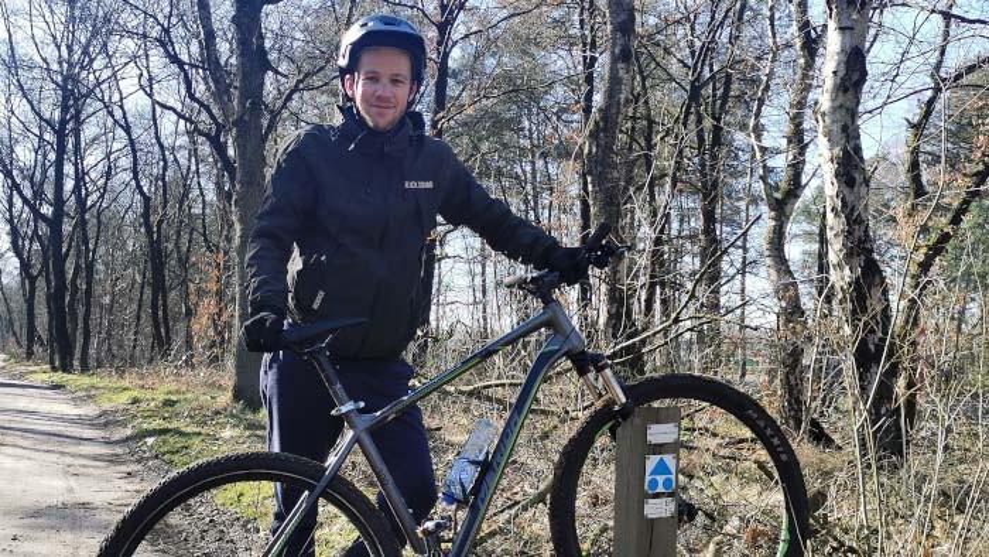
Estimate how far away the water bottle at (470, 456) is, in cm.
252.9
